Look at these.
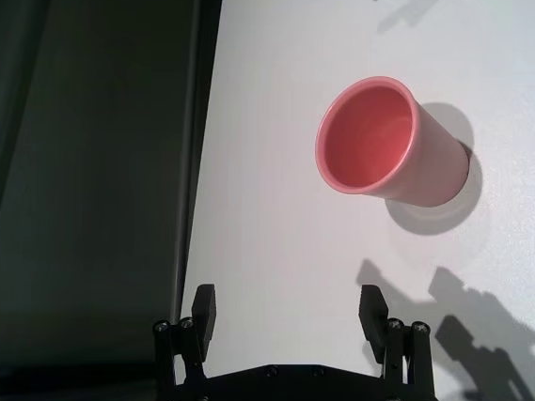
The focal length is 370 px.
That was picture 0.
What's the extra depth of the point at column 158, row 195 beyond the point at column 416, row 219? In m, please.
0.706
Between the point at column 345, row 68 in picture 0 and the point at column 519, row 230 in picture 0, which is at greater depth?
point at column 345, row 68 in picture 0
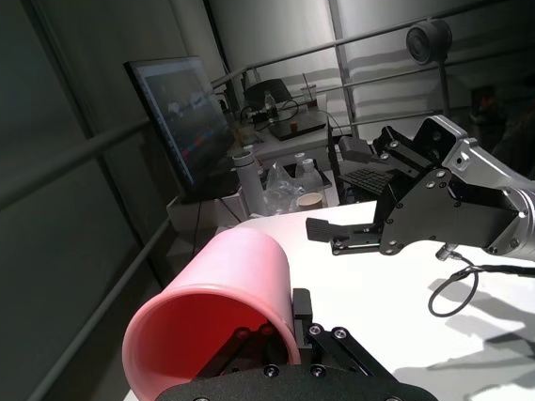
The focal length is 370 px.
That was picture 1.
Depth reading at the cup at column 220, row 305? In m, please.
0.194
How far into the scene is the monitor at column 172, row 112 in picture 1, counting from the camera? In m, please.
1.029
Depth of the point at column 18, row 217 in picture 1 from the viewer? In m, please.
0.900
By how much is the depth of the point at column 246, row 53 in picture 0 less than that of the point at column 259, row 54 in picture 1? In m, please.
2.517
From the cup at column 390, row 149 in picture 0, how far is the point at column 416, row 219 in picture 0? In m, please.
0.052
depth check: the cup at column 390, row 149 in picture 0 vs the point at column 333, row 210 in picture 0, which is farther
point at column 333, row 210 in picture 0
